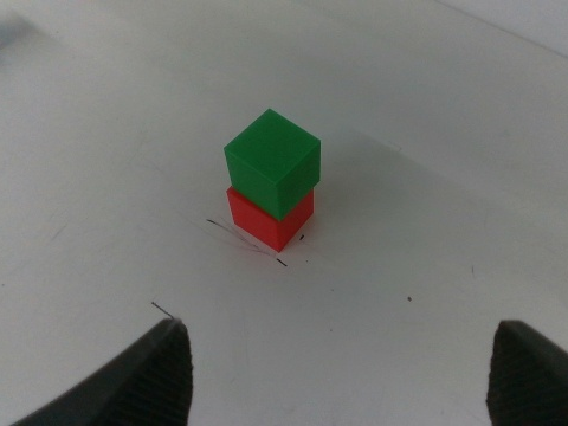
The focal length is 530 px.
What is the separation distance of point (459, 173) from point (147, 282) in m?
0.290

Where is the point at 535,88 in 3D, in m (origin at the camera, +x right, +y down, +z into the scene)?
(0.258, -0.128, 0.541)

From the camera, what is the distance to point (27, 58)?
60.7 centimetres

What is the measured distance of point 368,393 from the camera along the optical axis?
379 mm

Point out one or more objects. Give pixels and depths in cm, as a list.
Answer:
- green cube (273, 160): 37.0 cm

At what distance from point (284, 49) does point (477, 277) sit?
32.8 centimetres

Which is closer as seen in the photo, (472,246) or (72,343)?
(72,343)

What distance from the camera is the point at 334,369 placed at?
1.280 ft

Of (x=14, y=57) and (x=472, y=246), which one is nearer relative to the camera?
(x=472, y=246)

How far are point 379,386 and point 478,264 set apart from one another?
132 mm

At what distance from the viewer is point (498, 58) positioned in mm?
568

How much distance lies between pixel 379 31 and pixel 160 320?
0.399 meters

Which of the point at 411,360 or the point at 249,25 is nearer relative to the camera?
the point at 411,360

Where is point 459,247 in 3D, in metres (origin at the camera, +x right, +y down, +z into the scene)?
(0.146, 0.029, 0.440)

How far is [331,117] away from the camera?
532mm

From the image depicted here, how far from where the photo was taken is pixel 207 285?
0.435m

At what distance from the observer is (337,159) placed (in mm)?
502

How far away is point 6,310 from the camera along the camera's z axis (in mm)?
432
